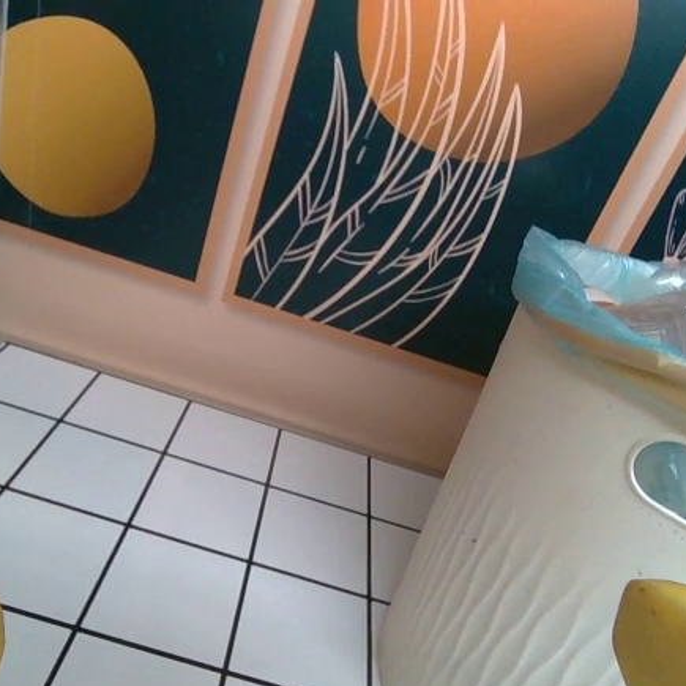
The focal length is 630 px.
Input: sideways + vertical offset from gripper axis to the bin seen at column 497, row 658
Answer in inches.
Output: Move 3.9 inches to the right and 7.7 inches down.
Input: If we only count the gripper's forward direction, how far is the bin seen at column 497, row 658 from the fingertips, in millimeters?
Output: I'd say 152 millimeters.
